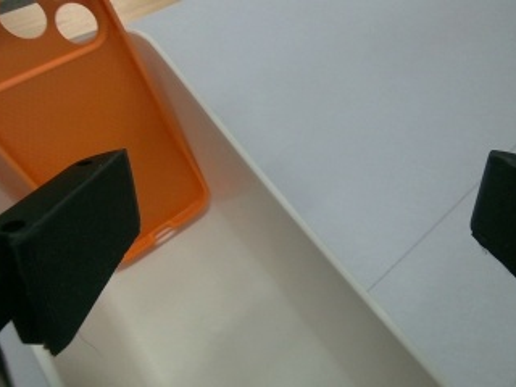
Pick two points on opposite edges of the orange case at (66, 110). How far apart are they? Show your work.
Real size ≈ 7.7 cm
Opposite edges: (11, 163), (131, 48)
Size in pixels = √((131 − 11)² + (163 − 48)²) = 166 px
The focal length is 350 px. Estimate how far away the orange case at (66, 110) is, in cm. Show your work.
Distance from the camera = focal length × real size ÷ size in pixels = 350 × 7.7 ÷ 166 = 16.2 cm
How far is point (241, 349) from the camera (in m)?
0.19
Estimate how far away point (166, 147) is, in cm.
19.9
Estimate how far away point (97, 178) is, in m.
0.07
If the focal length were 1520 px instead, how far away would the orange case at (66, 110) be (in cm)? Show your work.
Distance from the camera = focal length × real size ÷ size in pixels = 1520 × 7.7 ÷ 166 = 70.5 cm
